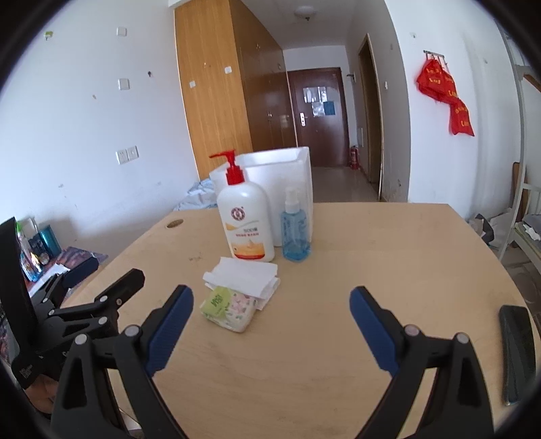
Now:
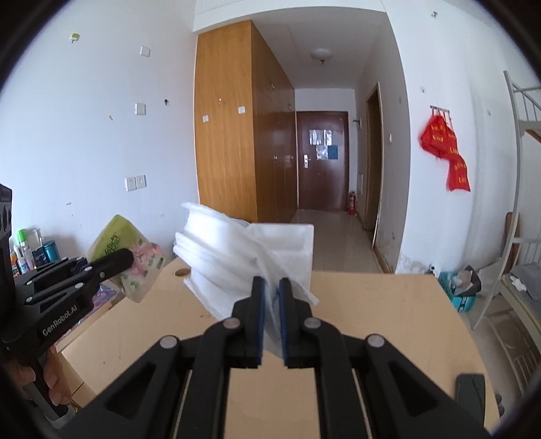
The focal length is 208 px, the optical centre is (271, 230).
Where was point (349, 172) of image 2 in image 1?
[348, 126]
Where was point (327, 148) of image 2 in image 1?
[323, 104]
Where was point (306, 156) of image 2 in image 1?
[302, 114]
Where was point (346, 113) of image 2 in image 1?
[338, 69]
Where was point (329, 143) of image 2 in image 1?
[324, 99]
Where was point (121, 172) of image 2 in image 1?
[111, 147]
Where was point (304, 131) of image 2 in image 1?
[298, 90]
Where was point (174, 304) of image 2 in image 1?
[164, 255]
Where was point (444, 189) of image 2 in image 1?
[447, 133]
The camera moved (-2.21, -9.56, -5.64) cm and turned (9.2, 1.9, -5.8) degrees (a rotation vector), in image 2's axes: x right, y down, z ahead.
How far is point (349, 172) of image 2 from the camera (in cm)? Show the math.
Same point in image 1: (348, 126)
Lens distortion: too large to triangulate
Depth ~ 377.3 cm
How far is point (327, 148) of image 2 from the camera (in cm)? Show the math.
Same point in image 1: (323, 104)
Lens distortion: too large to triangulate
Depth ~ 374.0 cm
